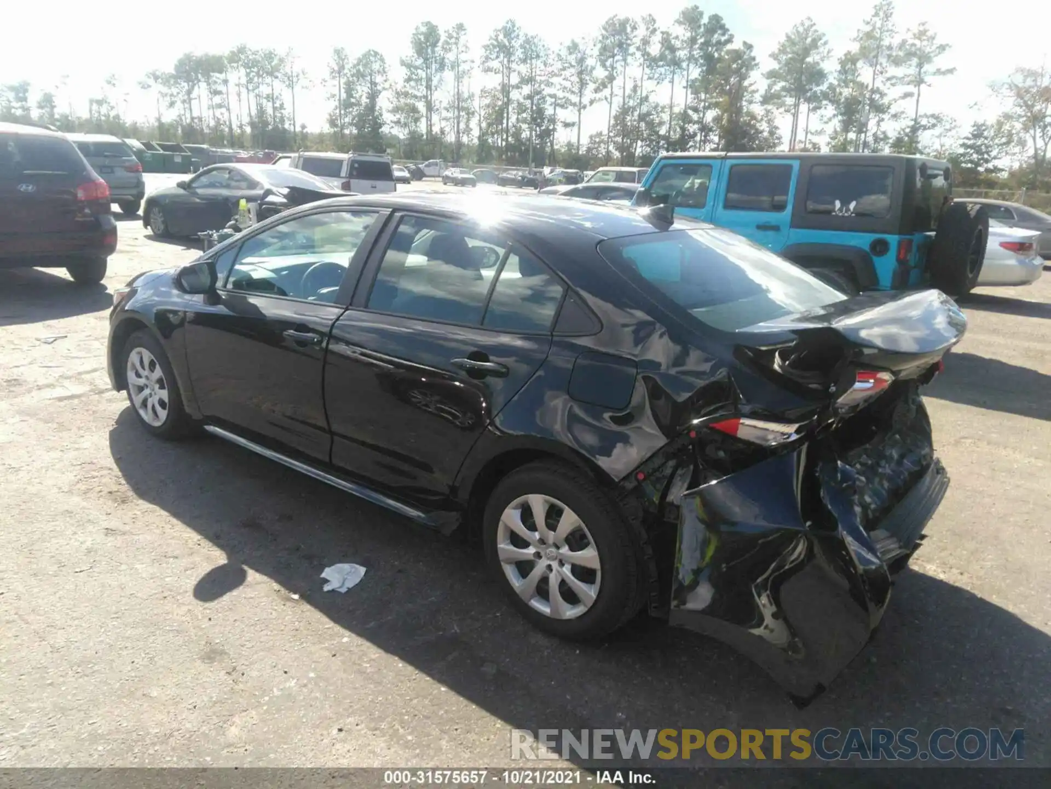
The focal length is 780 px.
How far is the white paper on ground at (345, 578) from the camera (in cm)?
347.7
